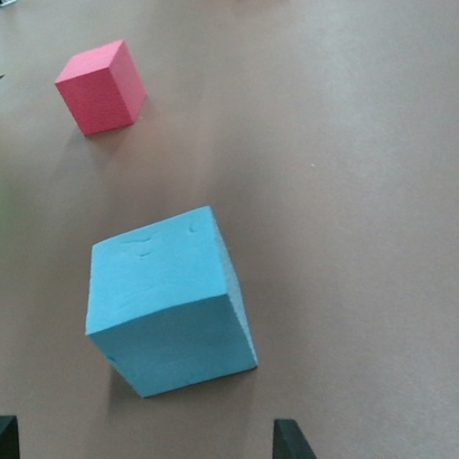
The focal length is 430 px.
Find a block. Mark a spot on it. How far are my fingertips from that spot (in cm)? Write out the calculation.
Where the fingertips would meet: pixel (150, 428), depth ≈ 16.4 cm
Block: pixel (167, 321), depth ≈ 18.1 cm
Forward = object depth − fingertip depth = 18.1 − 16.4 = 1.7 cm
Right of the fingertips ≈ 0.6 cm
Down from the fingertips ≈ -3.8 cm
Distance = √(forward² + right² + down²) = √(1.7² + 0.6² + (-3.8)²) = 4.2 cm
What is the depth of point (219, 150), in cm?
35.1
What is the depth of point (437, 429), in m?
0.170
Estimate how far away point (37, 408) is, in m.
0.239
